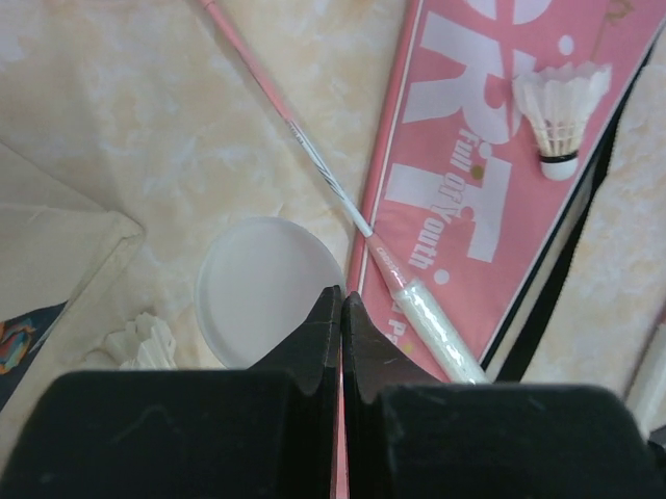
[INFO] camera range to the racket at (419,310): 298 millimetres
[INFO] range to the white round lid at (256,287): 153 millimetres
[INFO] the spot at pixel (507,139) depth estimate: 324 millimetres
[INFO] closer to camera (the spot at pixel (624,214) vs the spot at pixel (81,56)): The spot at pixel (81,56)
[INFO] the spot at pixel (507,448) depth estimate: 30 millimetres
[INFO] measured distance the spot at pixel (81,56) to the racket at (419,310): 281 millimetres
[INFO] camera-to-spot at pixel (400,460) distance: 30 millimetres
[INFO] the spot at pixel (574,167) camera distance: 320 millimetres
